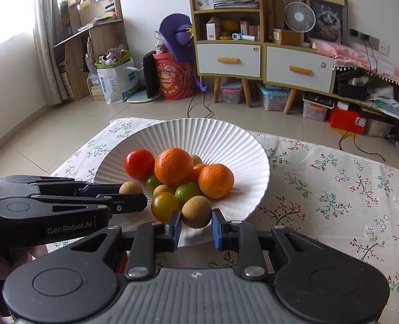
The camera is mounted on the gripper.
Give me the range from the camera to the cloth near 342,200. About 20.2 centimetres.
Report the depth value at point 104,41. About 127.4 centimetres.
Given the white ribbed bowl near 211,136 and point 190,158, return the one closer to the camera. Point 190,158.
Tell me the distance from the camera to point 125,25. About 128.0 centimetres.
Let me know whether point 178,264 is farther from the camera than 8.5 centimetres. Yes.
